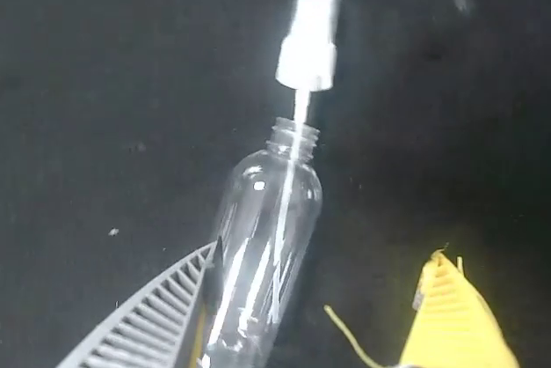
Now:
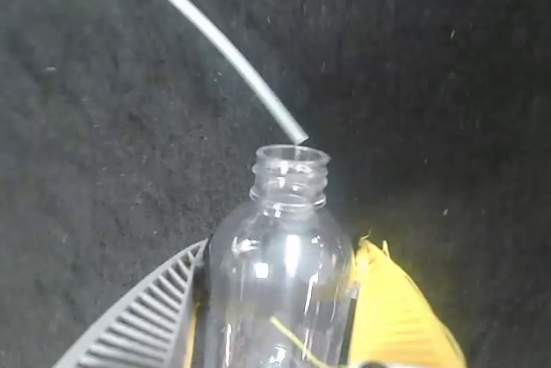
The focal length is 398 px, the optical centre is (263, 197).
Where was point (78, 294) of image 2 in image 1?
out of view
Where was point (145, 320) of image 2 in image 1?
on the gripper
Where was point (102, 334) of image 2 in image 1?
on the gripper
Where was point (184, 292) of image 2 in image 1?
on the gripper
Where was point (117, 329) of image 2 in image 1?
on the gripper
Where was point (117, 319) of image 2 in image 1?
on the gripper
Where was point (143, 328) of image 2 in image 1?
on the gripper
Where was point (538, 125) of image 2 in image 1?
out of view
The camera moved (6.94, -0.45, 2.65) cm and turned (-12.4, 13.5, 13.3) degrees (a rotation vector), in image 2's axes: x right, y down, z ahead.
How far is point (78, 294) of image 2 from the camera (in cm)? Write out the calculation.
Match in image 1: out of view, so can't triangulate
Depth ≈ 17.9 cm
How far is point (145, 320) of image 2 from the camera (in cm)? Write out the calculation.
Match in image 1: it moves with the camera, so can't triangulate
Depth ≈ 9.5 cm
